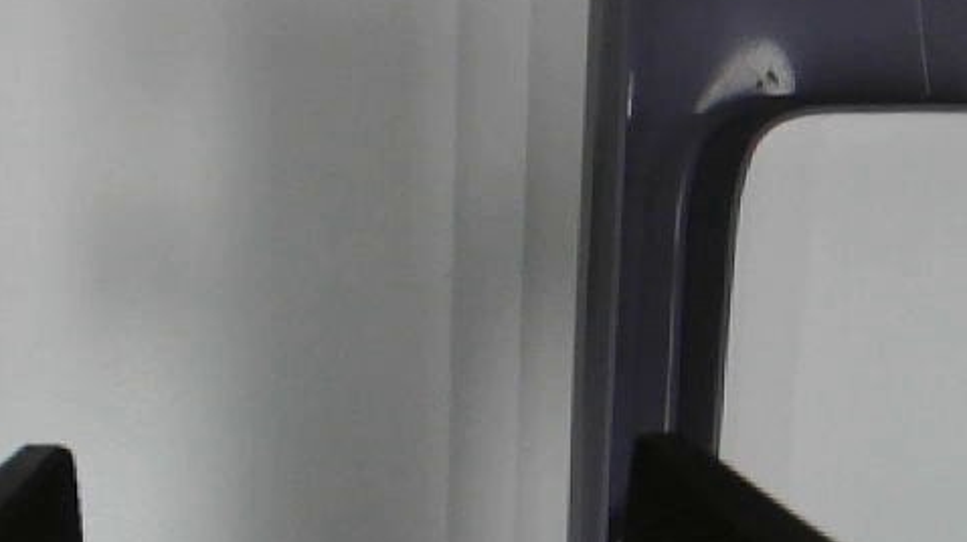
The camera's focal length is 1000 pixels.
How far are you from the dustpan near (656, 215)? Measure from the fingertips. A rough figure will do.

6 in.

